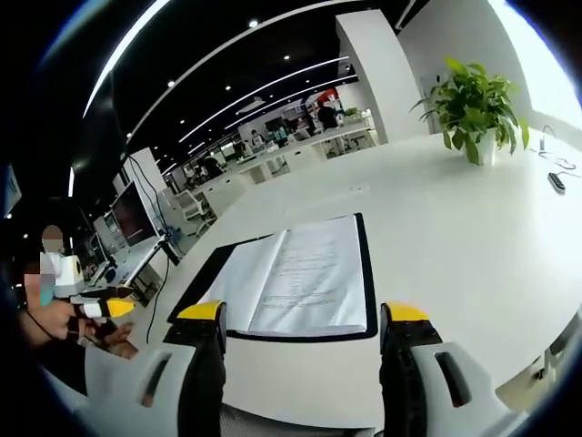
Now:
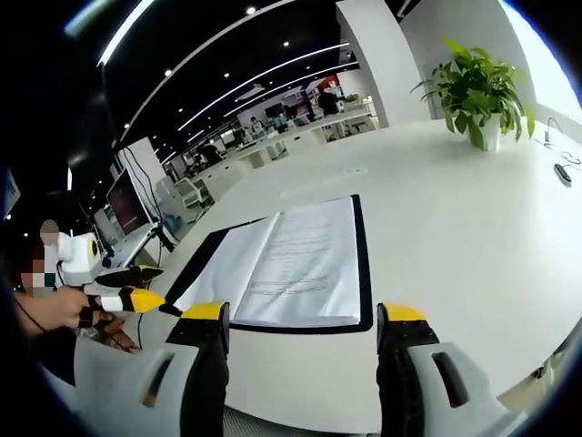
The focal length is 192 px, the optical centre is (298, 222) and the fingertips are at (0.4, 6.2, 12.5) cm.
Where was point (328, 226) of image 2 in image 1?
[334, 243]
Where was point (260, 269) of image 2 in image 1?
[271, 284]
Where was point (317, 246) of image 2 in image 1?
[324, 262]
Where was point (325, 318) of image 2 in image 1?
[334, 327]
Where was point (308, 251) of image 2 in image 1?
[316, 267]
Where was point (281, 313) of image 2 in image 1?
[294, 324]
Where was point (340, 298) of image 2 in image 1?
[348, 309]
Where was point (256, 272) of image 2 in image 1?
[267, 287]
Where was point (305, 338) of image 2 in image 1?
[315, 346]
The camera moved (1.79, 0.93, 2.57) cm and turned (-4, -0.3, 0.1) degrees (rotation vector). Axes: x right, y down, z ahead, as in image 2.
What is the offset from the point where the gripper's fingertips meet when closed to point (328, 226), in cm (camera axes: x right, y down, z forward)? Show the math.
In image 1: (334, 243)
Lens distortion: small
Corrected for the turn = (334, 243) rotated by (4, 0.3, -0.1) degrees = (335, 229)
Shift in x = 335 - 328 = 7 px, too small to triangulate
Estimated depth ≈ 36.4 cm
Right of the camera = (x - centre x) × depth / focal length = (328 - 298) × 36.4 / 192 = 5.7 cm
Down from the camera = (y - centre y) × depth / focal length = (226 - 222) × 36.4 / 192 = 0.8 cm
Offset = (right, down, depth) - fingertips = (5.7, 0.8, 36.4) - (0.4, 6.2, 12.5) = (5.3, -5.4, 23.9) cm
Would the fingertips close on that exact spot? no
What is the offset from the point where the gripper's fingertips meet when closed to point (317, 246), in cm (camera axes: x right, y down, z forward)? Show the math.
In image 1: (324, 262)
Lens distortion: small
Corrected for the turn = (324, 262) rotated by (4, 0.3, -0.1) degrees = (325, 248)
Shift in x = 325 - 317 = 8 px, too small to triangulate
Estimated depth ≈ 32.7 cm
Right of the camera = (x - centre x) × depth / focal length = (317 - 298) × 32.7 / 192 = 3.2 cm
Down from the camera = (y - centre y) × depth / focal length = (246 - 222) × 32.7 / 192 = 4.1 cm
Offset = (right, down, depth) - fingertips = (3.2, 4.1, 32.7) - (0.4, 6.2, 12.5) = (2.8, -2.1, 20.2) cm
Would the fingertips close on that exact spot? no
